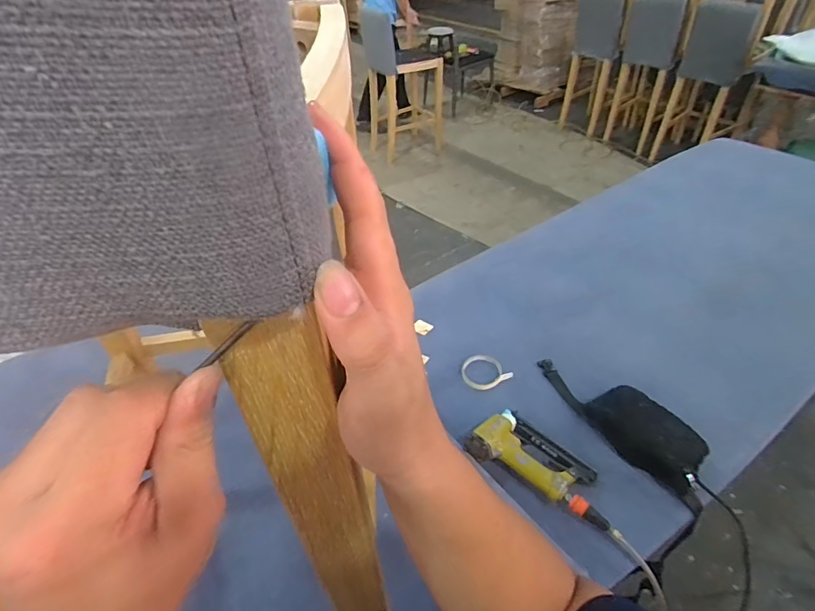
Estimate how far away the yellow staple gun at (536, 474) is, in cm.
77.8
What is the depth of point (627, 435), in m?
0.784
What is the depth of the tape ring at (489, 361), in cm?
96.4
